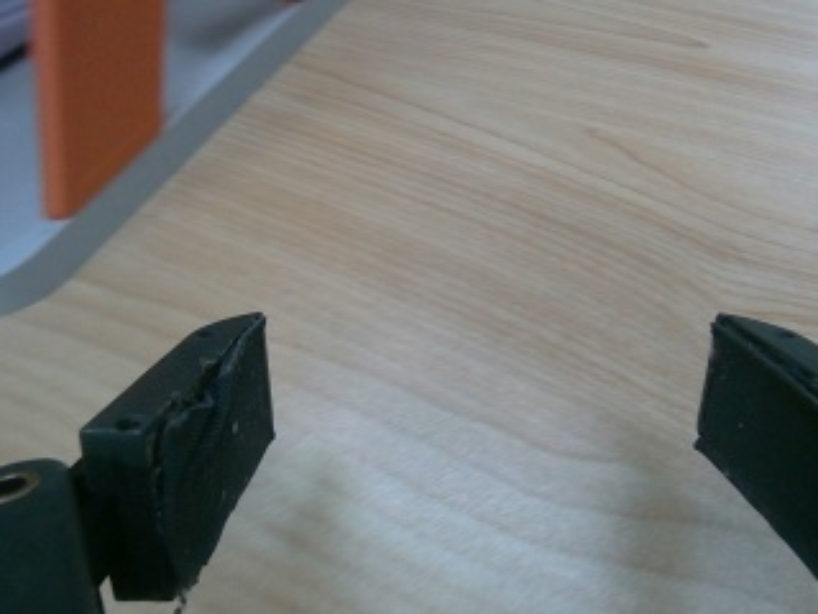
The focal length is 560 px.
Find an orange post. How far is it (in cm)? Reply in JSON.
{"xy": [98, 37], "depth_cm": 13.0}
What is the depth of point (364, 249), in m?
0.148
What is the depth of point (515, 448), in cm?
11.9
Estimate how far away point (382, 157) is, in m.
0.166
